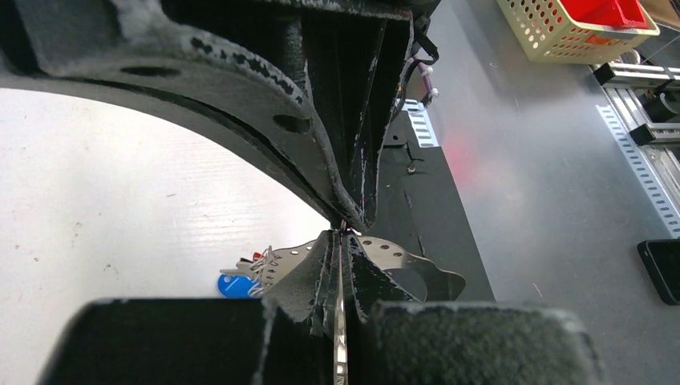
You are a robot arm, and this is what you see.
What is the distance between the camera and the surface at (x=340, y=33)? 4.0 in
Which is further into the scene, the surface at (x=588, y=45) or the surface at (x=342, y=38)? the surface at (x=588, y=45)
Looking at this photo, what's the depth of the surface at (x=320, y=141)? 3.6 in
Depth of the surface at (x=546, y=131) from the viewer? 19.5 in
